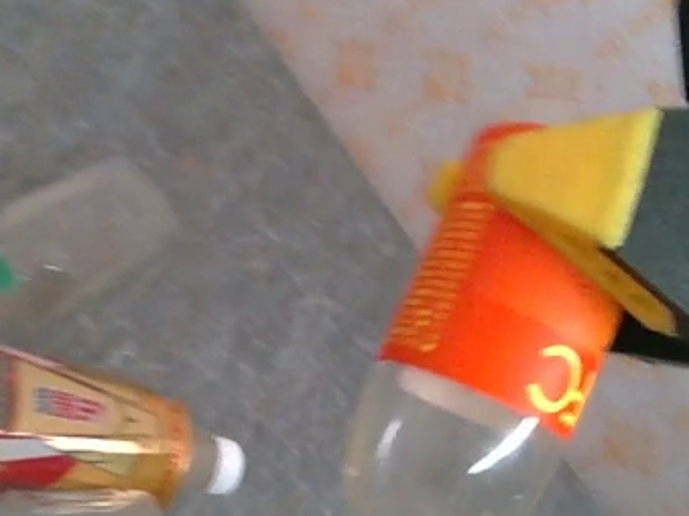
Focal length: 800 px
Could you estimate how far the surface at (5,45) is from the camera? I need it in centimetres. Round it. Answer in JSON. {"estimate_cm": 53}
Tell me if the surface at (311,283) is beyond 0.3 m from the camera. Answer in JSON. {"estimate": true}
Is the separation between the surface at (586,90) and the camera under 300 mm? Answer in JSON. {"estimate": false}
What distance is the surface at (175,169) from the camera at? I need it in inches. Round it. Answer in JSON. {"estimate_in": 23}
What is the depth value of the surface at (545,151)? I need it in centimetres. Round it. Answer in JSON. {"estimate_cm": 21}
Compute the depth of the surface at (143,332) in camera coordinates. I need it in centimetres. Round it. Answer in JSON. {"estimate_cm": 47}
